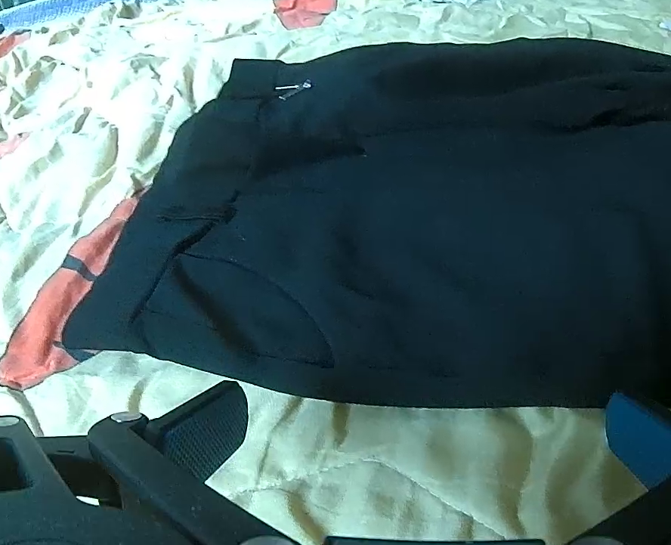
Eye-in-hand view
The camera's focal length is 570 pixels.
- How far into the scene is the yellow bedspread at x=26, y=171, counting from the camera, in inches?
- 14.6 inches
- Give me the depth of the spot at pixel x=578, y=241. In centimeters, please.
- 23.0 centimeters
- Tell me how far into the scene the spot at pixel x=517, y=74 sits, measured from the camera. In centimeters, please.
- 35.0 centimeters
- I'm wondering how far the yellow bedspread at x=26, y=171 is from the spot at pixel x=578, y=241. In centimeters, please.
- 37.1 centimeters
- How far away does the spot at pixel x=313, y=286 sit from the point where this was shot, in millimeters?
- 232 millimeters
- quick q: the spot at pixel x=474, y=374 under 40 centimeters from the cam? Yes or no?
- Yes
